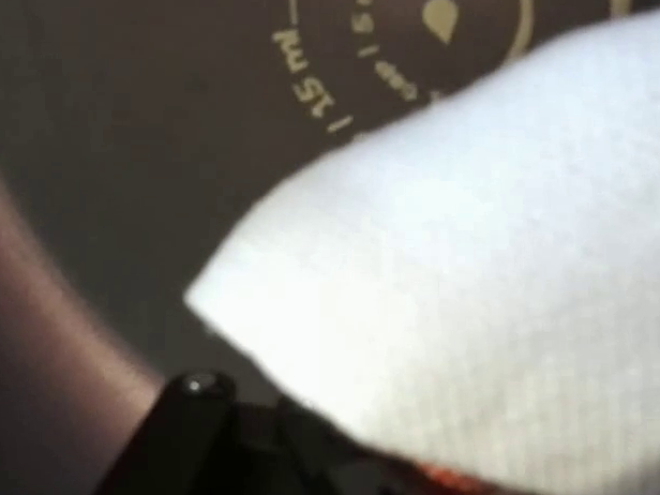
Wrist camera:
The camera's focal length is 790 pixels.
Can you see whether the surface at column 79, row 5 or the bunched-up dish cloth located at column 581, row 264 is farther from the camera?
It's the surface at column 79, row 5.
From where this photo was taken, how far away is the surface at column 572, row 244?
Roughly 11 centimeters from the viewpoint.
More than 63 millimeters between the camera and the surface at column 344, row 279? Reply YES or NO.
YES
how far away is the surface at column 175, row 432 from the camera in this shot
Looks like 12 centimeters.
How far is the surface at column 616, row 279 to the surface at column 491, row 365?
~2 centimeters
